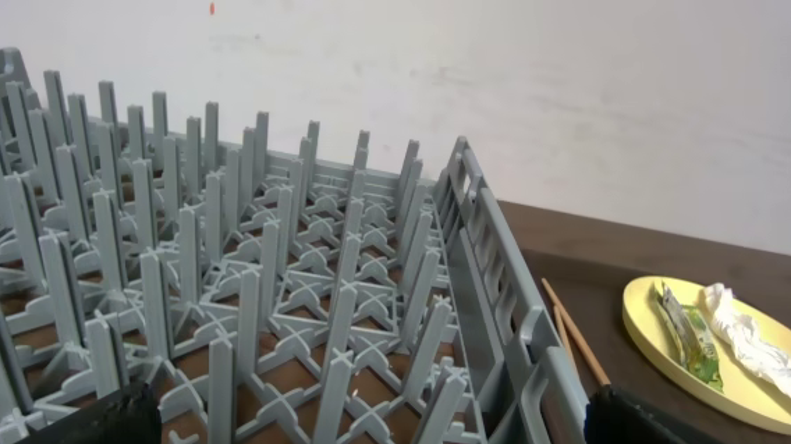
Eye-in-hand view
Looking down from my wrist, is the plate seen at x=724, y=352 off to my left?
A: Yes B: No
B: No
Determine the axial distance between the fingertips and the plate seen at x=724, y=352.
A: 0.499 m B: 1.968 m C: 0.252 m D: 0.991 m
C: 0.252 m
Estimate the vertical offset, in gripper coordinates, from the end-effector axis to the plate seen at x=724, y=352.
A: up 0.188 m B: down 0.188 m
B: down 0.188 m
